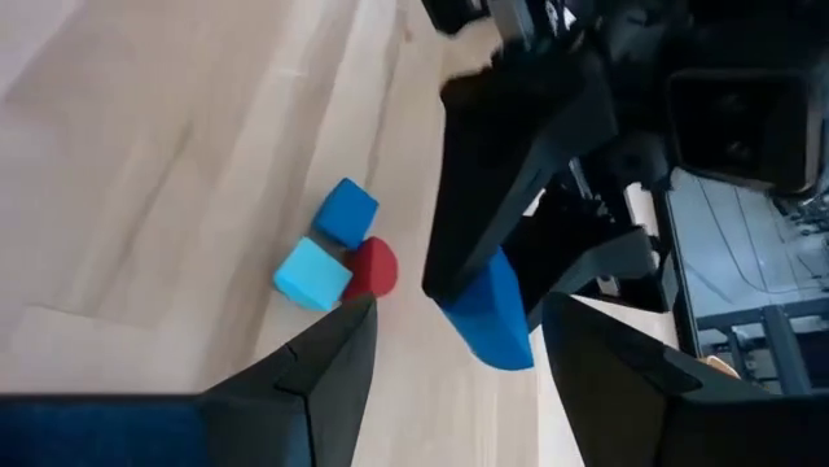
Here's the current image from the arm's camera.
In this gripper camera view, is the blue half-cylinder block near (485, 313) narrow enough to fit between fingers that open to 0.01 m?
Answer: no
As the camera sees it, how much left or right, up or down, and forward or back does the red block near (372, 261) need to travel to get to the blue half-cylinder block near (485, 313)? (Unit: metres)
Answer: right by 0.047; down by 0.007; back by 0.130
